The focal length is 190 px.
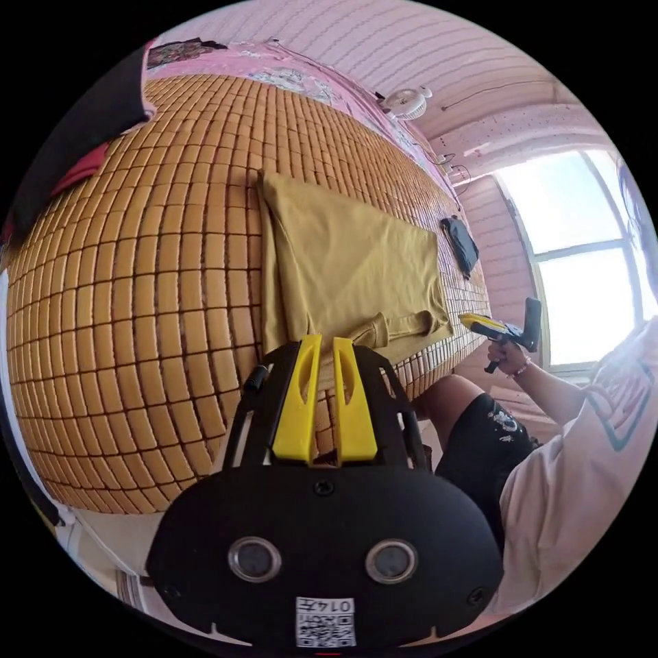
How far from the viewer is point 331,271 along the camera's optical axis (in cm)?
23.3

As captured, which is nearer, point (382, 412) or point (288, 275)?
point (382, 412)

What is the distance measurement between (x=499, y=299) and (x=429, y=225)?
1233 mm

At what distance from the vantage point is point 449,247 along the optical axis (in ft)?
1.767

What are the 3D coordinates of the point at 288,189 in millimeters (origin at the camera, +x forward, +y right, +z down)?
(206, -54, -191)

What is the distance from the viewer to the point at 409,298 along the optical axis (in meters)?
0.336

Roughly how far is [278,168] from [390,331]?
0.292 metres

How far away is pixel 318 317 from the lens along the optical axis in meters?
0.216

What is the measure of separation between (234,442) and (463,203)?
6.464 ft

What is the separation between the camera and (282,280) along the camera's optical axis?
189 millimetres

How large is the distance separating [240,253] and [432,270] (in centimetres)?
42.1

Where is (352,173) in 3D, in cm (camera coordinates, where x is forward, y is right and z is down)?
(29.1, 4.2, -31.1)

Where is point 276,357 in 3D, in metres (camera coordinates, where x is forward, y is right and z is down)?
(0.101, -0.029, 0.011)

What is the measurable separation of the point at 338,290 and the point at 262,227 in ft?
0.380

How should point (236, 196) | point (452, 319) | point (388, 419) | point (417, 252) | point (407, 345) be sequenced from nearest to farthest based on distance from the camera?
1. point (388, 419)
2. point (236, 196)
3. point (407, 345)
4. point (417, 252)
5. point (452, 319)

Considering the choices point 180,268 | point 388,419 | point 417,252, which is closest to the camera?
point 388,419

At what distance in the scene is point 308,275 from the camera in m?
0.212

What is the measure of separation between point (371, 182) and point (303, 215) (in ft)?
0.764

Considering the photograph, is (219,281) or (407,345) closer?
(219,281)

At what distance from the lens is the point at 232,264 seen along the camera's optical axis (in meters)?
0.163

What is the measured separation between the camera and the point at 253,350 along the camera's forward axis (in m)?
0.172

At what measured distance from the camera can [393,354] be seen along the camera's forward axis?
29.3 centimetres
